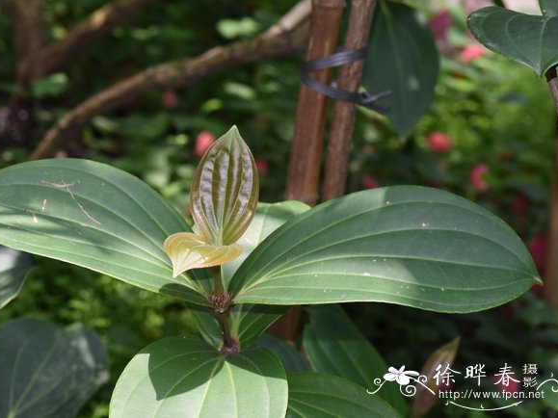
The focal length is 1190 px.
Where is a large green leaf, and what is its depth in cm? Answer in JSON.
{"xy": [388, 255], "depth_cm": 73.4}
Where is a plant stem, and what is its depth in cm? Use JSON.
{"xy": [223, 312], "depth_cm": 76.6}
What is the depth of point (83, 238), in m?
0.73
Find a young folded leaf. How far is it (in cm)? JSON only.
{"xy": [225, 190], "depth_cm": 75.1}
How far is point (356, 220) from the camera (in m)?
0.76
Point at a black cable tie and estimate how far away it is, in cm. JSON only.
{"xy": [332, 88], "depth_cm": 91.4}
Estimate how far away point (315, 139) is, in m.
0.94
